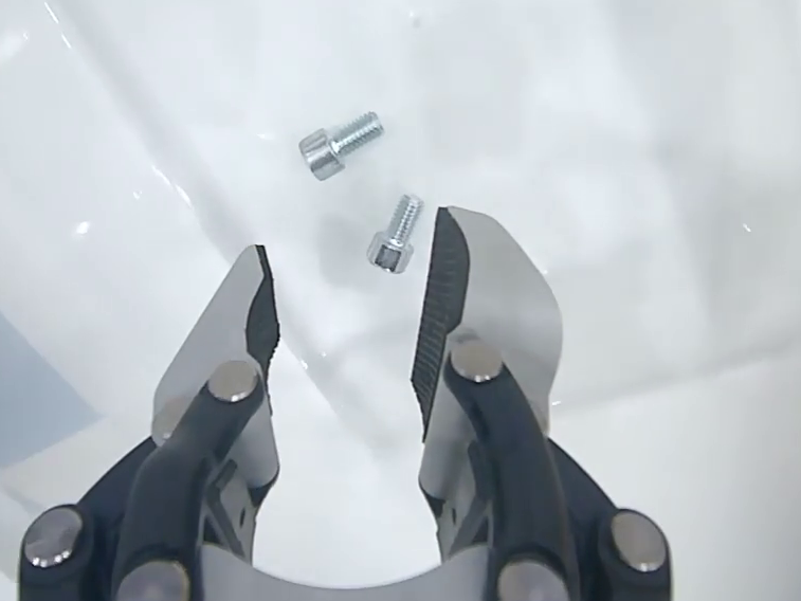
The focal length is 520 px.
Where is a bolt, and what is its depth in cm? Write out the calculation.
Pixel: (398, 233)
Endpoints: (382, 268), (417, 197)
Apparent size = sqrt((417 - 382)^2 + (268 - 197)^2) = 79 px
Actual size: about 2.6 cm
Depth = focal length * actual size / apparent size = 520 * 2.6 / 79 = 17.1 cm
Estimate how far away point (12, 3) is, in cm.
14.5
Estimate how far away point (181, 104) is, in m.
0.154
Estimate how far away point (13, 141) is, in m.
0.168
